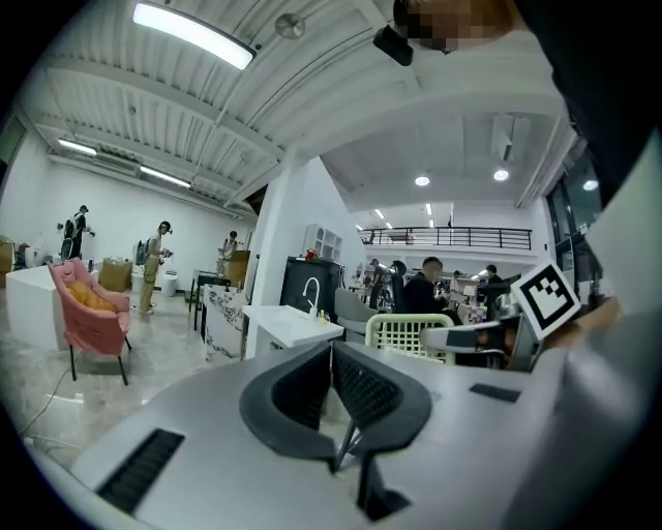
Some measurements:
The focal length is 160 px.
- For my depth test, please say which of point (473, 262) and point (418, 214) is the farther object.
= point (418, 214)
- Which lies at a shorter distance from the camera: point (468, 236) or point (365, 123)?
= point (365, 123)
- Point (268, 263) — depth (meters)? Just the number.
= 1.6
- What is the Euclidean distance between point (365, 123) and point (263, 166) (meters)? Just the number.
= 2.0
